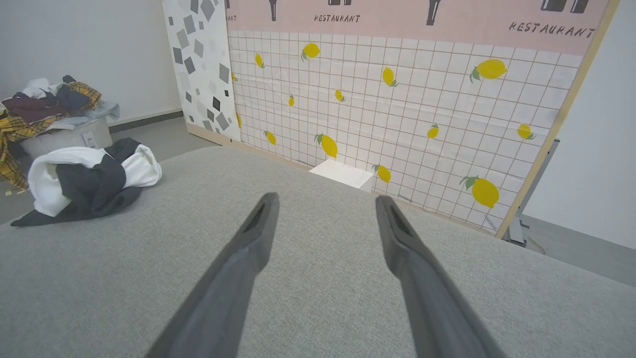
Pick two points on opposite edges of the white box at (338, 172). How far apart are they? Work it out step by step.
Physical size ≈ 23.5 cm
Edges: (318, 165), (371, 183)
Apparent size = √((371 − 318)² + (183 − 165)²) = 56 px
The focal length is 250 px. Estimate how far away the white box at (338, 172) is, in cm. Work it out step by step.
Depth = focal length × physical size / apparent size = 250 × 23.5 / 56 = 104.9 cm
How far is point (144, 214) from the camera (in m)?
0.361
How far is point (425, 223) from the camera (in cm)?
37.1
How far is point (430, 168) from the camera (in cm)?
85.5
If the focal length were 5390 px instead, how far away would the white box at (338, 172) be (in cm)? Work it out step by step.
Depth = focal length × physical size / apparent size = 5390 × 23.5 / 56 = 2261.9 cm
